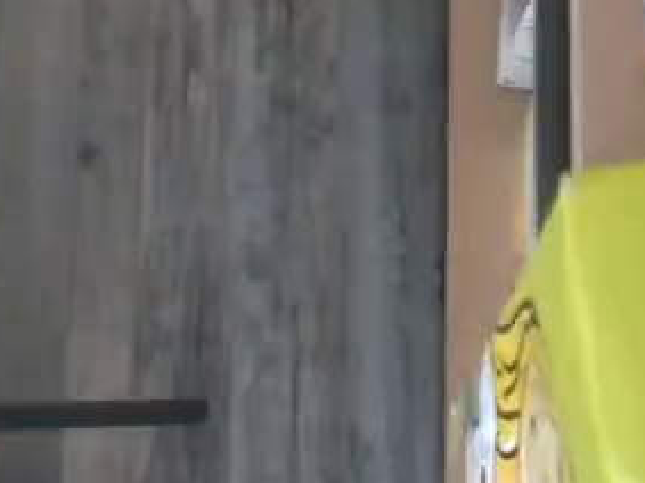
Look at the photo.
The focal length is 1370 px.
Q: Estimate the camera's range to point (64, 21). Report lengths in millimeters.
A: 1081
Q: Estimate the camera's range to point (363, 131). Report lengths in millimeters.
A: 1048
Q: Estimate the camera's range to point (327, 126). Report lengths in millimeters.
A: 1050
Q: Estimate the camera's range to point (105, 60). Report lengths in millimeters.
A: 1071
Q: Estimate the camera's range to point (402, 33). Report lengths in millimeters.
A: 1067
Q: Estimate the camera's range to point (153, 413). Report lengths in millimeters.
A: 1001
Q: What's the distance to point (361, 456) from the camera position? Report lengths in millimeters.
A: 986
